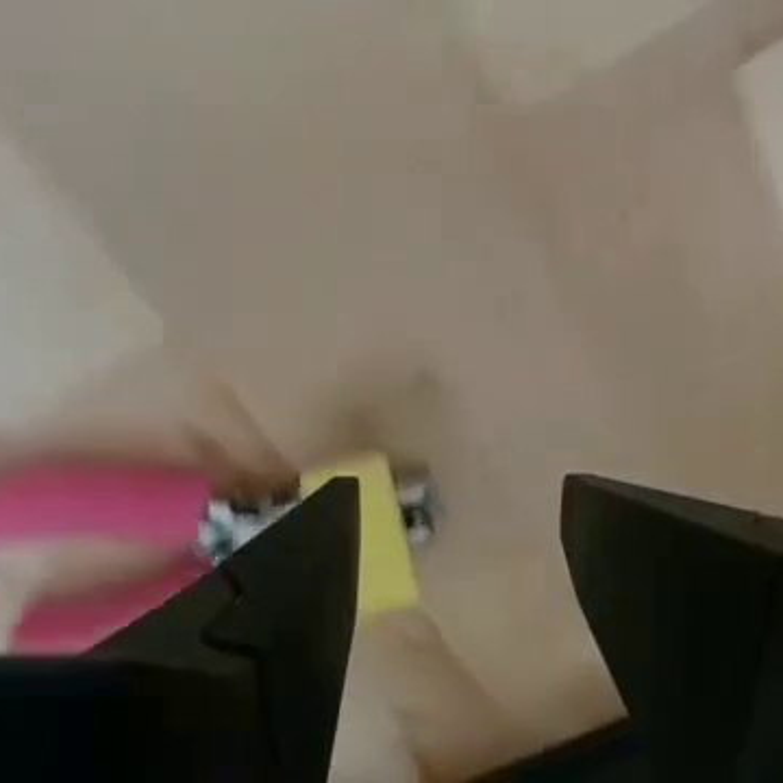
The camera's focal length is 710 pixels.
how much do we translate the arm in the plane normal to the approach direction to target the yellow block

Left: 0.5 inches / down: 2.3 inches

camera to the yellow block distance pls

7.1 inches

